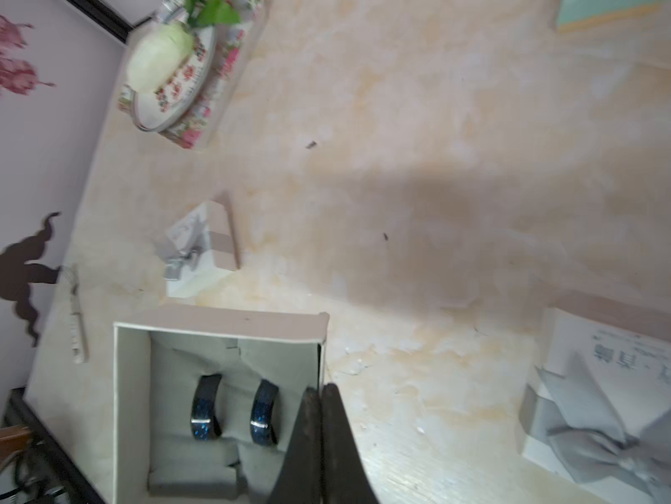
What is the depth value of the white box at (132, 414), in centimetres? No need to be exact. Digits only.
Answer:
10
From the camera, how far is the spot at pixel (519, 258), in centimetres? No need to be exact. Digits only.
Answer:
19
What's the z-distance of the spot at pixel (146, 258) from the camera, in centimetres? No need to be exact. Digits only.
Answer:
40
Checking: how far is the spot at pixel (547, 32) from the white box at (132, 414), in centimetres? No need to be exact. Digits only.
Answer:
32
